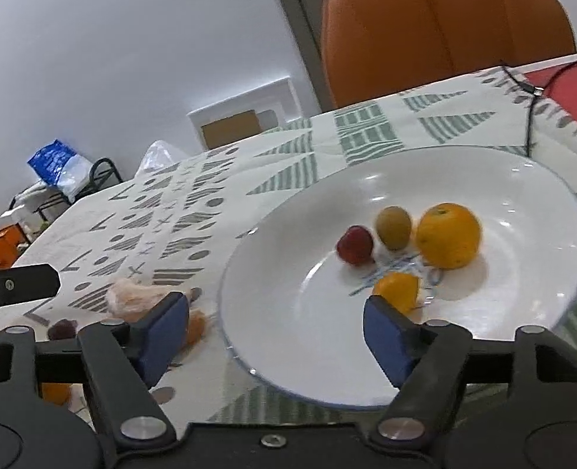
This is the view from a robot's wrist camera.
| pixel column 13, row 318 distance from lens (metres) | 0.39 |
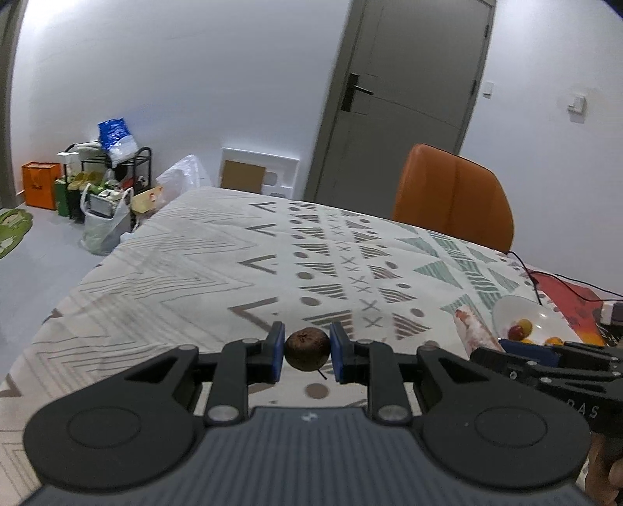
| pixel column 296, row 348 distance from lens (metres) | 0.12 |
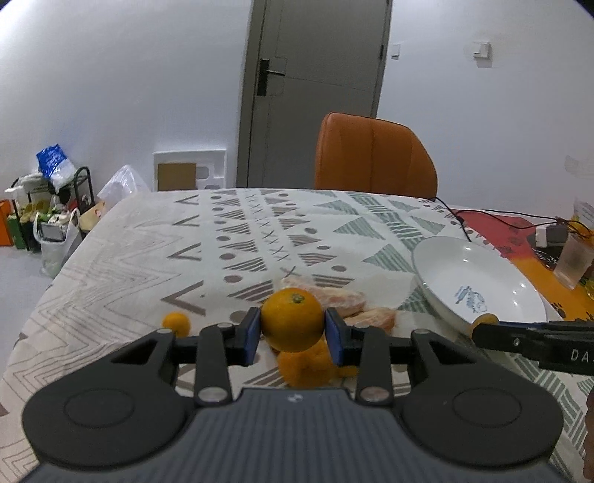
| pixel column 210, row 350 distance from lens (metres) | 0.08 |
